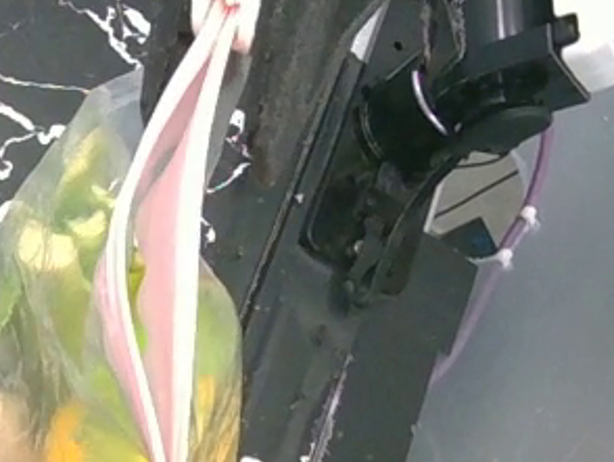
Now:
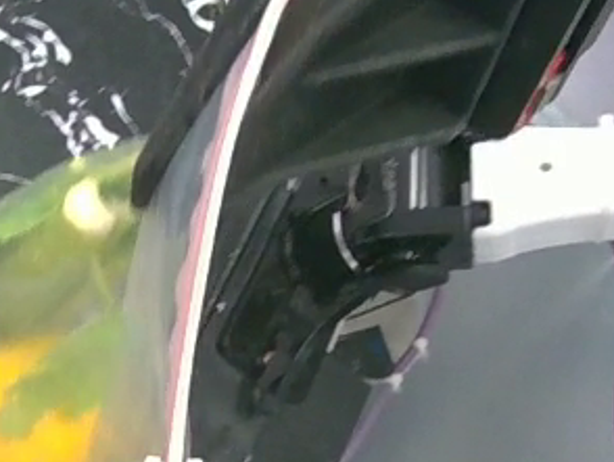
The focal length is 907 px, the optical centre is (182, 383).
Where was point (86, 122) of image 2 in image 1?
[126, 15]
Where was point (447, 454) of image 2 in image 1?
[573, 332]
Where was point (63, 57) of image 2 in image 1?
out of view
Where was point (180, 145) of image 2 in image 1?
moved
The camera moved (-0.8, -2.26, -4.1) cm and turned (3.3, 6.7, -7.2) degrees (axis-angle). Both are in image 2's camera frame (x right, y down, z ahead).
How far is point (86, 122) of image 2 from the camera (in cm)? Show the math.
Match in image 1: (126, 15)
Lens distortion: small
Without the rotation = (126, 15) rotated by (-3.3, -6.7, 7.2) degrees = (64, 60)
Shift in y = 60 - 122 = -62 px
Pixels from centre = 60 - 383 = -323 px
Depth = (focal length · move down - pixels from centre · move ahead) / shift = (907 · (-2.26) - (-323) · (-4.1)) / (-62) = (-2049.82 - 1324.3) / (-62) = -3374.12 / (-62) = 54.4 cm
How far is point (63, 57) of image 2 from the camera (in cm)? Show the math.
Match in image 1: out of view, so can't triangulate
Estimated depth ≈ 53.9 cm
